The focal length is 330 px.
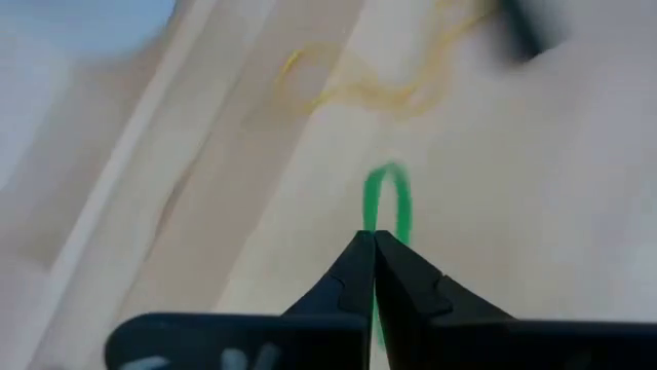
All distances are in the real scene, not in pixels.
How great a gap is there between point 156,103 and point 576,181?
9.45 inches

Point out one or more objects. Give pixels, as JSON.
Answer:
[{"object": "green rubber band", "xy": [388, 201]}]

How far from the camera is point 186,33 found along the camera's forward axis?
0.194 meters

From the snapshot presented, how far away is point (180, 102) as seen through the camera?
190mm

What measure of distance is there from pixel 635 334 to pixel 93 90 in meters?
0.244

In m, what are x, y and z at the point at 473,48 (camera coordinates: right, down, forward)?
(0.081, -0.080, 0.189)

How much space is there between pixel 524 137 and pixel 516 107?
0.68 inches

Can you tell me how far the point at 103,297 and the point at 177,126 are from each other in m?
0.103

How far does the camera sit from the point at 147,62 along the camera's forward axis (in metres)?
0.193

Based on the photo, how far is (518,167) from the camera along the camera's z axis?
18.2cm

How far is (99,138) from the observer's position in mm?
190

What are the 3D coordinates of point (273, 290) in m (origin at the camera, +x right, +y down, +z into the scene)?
(-0.031, 0.055, 0.179)

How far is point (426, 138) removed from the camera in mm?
185

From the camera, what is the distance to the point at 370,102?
18.7 cm

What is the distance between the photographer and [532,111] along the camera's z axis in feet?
0.606
